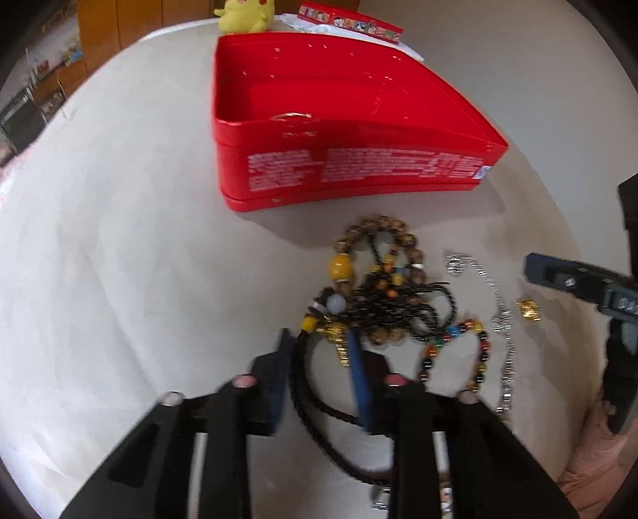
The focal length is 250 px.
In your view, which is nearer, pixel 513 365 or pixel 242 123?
pixel 242 123

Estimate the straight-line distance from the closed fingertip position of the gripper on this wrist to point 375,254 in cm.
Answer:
6.4

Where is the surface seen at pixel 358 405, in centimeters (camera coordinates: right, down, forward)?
(1.4, 4.7, 7.7)

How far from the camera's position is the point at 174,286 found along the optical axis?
12.3cm

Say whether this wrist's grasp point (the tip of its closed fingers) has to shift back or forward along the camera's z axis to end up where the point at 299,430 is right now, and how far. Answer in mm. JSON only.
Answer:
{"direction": "back", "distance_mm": 24}

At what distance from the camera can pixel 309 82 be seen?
0.24 meters

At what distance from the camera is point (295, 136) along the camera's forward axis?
107mm

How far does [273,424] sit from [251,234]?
0.11 metres

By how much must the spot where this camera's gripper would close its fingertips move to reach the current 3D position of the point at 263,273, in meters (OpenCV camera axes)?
(-0.032, -0.034, 0.007)

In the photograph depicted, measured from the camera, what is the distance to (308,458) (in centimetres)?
10.0

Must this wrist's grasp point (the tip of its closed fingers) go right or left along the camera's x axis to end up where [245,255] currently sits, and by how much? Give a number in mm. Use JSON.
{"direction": "left", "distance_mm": 43}

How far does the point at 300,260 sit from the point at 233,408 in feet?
0.32

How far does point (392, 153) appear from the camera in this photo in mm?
137

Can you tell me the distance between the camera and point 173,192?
14.7 cm

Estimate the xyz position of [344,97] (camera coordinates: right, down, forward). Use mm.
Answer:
(31, -211, 241)

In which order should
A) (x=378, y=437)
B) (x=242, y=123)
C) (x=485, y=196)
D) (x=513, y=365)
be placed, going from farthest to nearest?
1. (x=485, y=196)
2. (x=513, y=365)
3. (x=378, y=437)
4. (x=242, y=123)

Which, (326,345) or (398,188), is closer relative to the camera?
(326,345)

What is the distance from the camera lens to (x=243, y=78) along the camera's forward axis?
0.22 metres

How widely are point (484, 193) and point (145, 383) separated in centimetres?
34.2

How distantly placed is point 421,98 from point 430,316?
0.920 feet

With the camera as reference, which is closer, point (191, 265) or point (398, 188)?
point (191, 265)

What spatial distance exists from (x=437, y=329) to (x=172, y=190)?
0.673 ft

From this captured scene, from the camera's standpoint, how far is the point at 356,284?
0.475 feet

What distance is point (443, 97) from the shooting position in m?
0.21

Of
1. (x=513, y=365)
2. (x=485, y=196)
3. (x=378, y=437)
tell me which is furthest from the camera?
(x=485, y=196)

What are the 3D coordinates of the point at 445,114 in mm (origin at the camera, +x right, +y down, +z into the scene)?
(150, -187, 218)

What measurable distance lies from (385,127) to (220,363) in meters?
0.15
